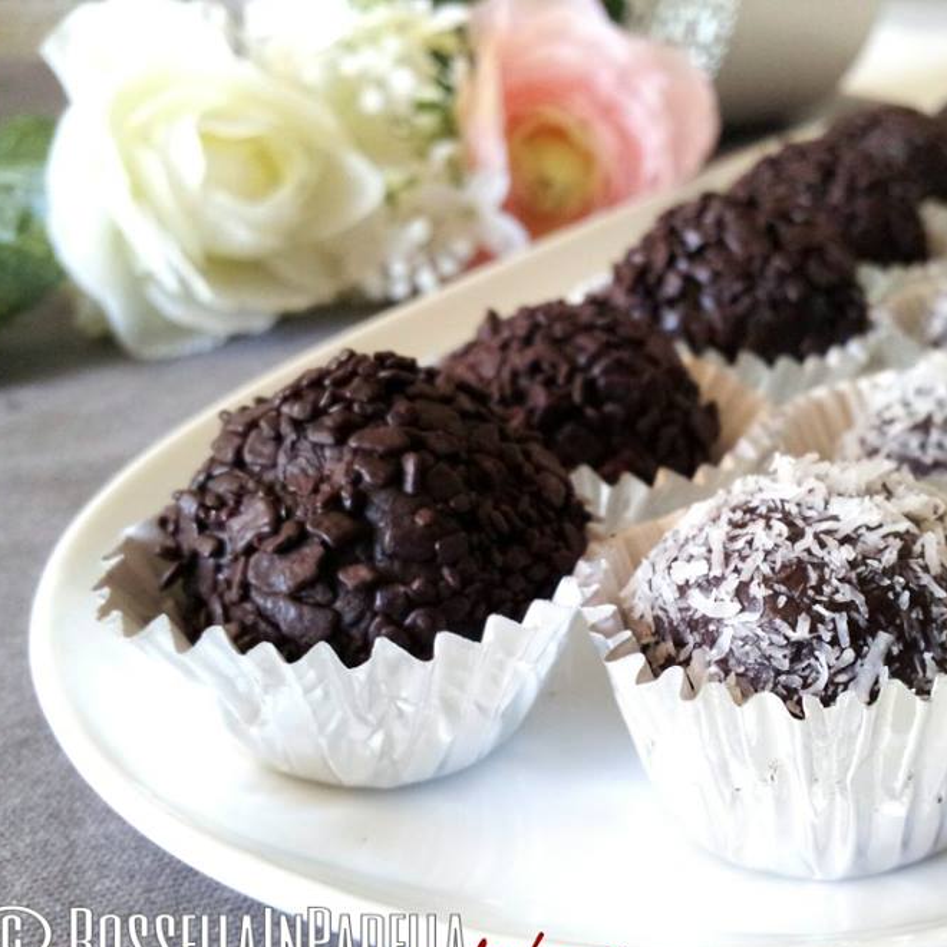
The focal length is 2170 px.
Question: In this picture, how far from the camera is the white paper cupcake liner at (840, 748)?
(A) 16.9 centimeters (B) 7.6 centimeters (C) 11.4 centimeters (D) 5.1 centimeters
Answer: A

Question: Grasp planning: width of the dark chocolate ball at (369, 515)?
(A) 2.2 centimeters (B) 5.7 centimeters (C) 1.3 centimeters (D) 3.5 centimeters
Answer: D

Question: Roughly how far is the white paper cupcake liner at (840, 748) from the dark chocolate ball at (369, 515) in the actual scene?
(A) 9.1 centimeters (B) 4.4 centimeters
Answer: B

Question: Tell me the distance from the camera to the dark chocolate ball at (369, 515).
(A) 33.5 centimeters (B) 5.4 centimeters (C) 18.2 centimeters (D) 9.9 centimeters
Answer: C

